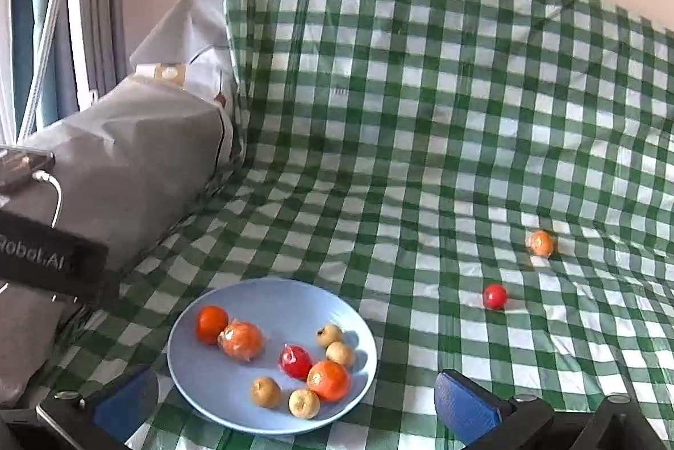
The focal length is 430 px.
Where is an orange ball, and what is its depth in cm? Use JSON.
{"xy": [539, 242], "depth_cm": 57.1}
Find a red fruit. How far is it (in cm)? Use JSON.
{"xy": [296, 363], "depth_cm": 37.5}
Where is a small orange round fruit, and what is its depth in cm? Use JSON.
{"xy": [211, 317], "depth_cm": 40.1}
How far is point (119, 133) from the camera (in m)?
0.473
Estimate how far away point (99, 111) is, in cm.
51.1
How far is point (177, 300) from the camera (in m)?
0.466
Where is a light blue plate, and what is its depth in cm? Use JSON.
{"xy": [290, 312], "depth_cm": 45.5}
